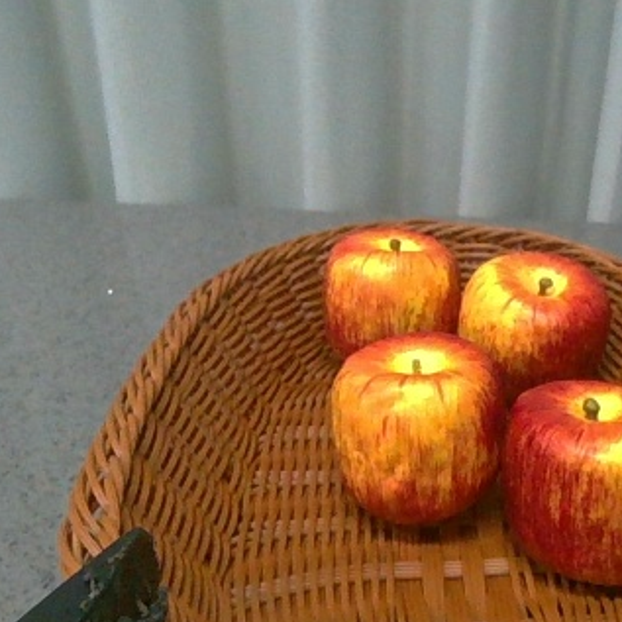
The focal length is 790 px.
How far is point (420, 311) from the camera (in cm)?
36.1
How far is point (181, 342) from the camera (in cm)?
32.1
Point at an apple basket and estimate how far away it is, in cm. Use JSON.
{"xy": [169, 481], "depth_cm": 27.3}
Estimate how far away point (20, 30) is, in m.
0.626
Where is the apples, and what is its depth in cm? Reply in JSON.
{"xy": [413, 430], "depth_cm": 27.2}
